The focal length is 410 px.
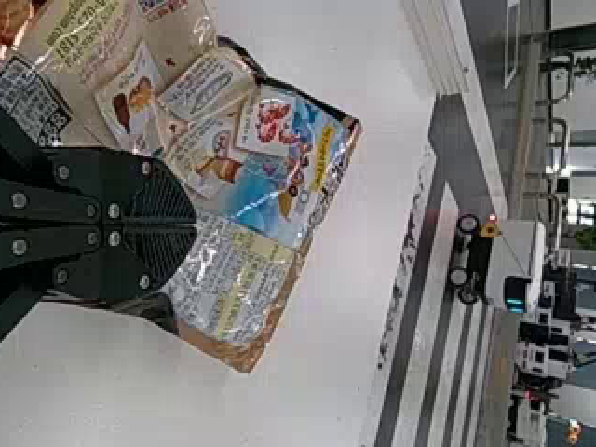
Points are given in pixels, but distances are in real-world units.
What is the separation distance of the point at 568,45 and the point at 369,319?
33.040 ft

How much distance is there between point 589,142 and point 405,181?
39.168 ft

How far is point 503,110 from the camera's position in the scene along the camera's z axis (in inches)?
206.64

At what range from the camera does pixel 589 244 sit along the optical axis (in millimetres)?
10719

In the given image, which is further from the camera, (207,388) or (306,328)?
(306,328)

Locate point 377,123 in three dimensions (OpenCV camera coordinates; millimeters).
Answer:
(90, -113, 452)

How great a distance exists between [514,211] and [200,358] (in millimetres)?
7043

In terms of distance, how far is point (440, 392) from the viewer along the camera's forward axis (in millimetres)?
3603

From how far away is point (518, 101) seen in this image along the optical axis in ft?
20.72

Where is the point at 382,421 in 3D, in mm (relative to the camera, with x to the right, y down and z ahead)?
(535, 1253, 2519)

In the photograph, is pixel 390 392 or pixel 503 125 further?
pixel 503 125

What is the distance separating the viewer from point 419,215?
9.192 ft

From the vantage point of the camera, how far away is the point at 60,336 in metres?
0.19

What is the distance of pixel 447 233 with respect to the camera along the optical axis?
3.44 metres

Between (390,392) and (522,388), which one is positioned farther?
(522,388)

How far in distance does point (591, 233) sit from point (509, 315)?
6.12 m

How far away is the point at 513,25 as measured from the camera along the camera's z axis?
5421mm

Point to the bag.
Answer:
[244, 187]
